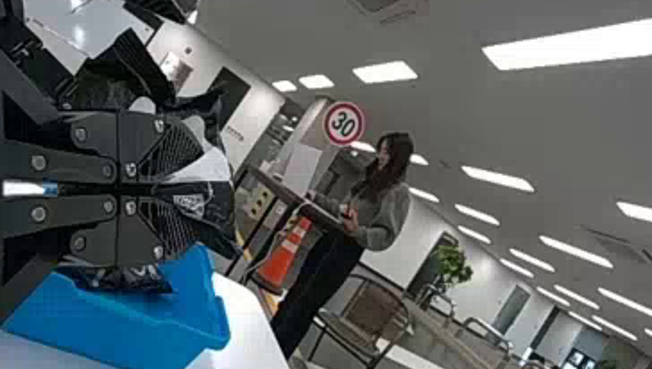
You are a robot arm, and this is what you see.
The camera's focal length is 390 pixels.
Question: Is the spot at (461, 22) more remote from the camera than the spot at (387, 298)? Yes or no?
Answer: Yes

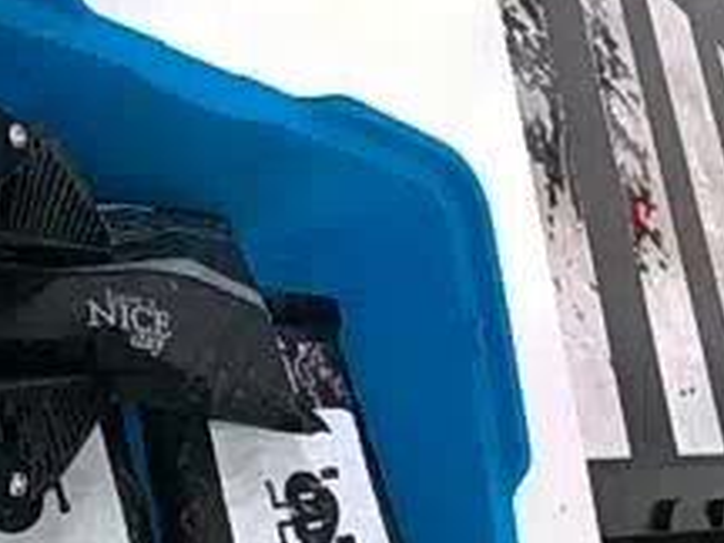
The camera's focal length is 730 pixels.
Question: Is the dark package at (202, 367) more remote from the camera than the spot at (68, 293)? Yes or no?
Answer: Yes

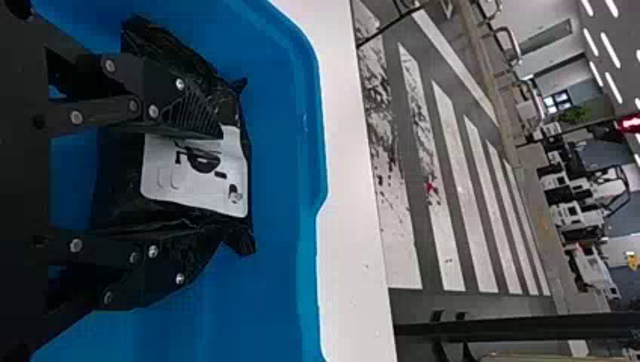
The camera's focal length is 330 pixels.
Question: Is the spot at (513, 227) more remote from the camera than the white label at (181, 189)? Yes or no?
Answer: Yes

